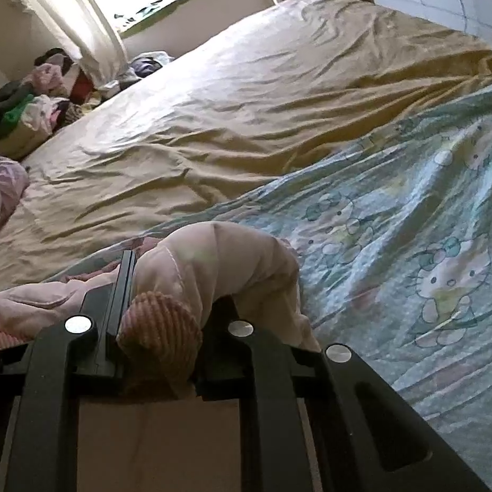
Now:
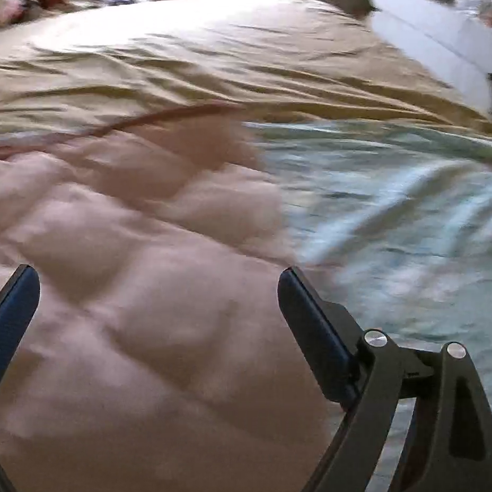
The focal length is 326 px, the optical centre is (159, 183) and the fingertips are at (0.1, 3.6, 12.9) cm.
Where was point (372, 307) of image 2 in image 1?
[408, 314]
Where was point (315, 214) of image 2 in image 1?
[352, 245]
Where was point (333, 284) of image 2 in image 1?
[373, 304]
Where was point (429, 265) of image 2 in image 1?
[459, 254]
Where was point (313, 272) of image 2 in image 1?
[356, 300]
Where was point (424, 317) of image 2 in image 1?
[456, 307]
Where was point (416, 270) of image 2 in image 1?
[447, 264]
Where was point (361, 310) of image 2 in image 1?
[399, 320]
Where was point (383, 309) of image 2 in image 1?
[417, 313]
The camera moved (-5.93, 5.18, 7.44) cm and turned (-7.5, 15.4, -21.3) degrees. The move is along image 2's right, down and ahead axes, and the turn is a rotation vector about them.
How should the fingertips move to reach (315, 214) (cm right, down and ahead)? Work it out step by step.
Same point in image 1: (352, 245)
Lens distortion: too large to triangulate
Estimated depth ≈ 28.8 cm
Right of the camera ≈ 15.1 cm
Down from the camera ≈ 3.0 cm
From the fingertips = (right, down, depth) - fingertips = (15.1, 3.0, 28.8) - (0.1, 3.6, 12.9) = (15.0, -0.6, 15.9) cm
Between the fingers? no
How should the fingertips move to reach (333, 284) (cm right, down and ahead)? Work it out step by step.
Same point in image 1: (373, 304)
Lens distortion: too large to triangulate
Estimated depth ≈ 22.8 cm
Right of the camera ≈ 14.2 cm
Down from the camera ≈ 8.2 cm
From the fingertips = (right, down, depth) - fingertips = (14.2, 8.2, 22.8) - (0.1, 3.6, 12.9) = (14.1, 4.6, 9.9) cm
Between the fingers? no
